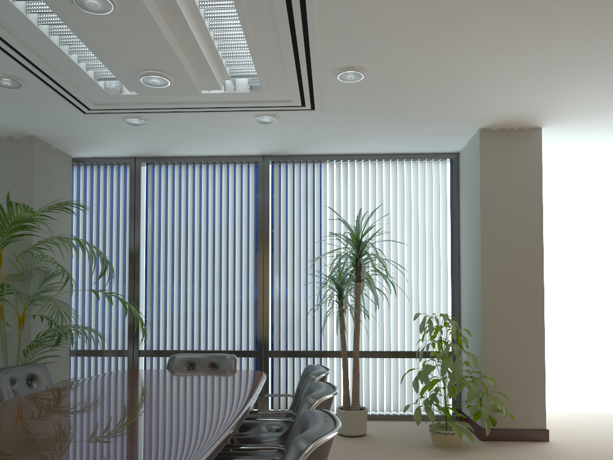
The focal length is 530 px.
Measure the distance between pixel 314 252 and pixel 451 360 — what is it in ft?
7.15

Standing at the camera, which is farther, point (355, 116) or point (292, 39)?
point (355, 116)

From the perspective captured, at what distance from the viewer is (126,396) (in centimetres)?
316

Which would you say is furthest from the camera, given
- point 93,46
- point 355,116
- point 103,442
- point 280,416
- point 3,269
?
point 280,416

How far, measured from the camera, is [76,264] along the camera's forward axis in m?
6.39

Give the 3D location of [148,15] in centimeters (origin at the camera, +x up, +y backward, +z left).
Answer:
(114, -297, 84)

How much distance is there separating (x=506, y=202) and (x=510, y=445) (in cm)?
231

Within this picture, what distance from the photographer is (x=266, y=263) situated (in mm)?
6122

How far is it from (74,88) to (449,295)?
171 inches

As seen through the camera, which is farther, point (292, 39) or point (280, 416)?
point (280, 416)

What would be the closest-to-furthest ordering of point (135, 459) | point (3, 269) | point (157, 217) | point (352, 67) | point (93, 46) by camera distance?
point (135, 459), point (93, 46), point (352, 67), point (3, 269), point (157, 217)

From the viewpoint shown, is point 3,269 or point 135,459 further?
point 3,269

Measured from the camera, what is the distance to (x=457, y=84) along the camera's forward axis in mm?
4308

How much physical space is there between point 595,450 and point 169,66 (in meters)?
4.73

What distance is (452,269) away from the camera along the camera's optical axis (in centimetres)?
611

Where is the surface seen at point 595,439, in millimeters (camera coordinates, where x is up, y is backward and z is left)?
(-2028, -4970, -2810)

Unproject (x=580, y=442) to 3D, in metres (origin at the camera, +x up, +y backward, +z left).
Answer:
(-2.02, -4.88, -2.62)

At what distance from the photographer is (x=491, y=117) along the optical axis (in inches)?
198

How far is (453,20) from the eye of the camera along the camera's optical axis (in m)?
3.39

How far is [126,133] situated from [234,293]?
6.90ft

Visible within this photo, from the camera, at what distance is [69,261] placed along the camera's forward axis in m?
6.15

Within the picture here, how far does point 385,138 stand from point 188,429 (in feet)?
13.3

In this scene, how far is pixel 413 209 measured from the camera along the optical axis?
20.5 ft
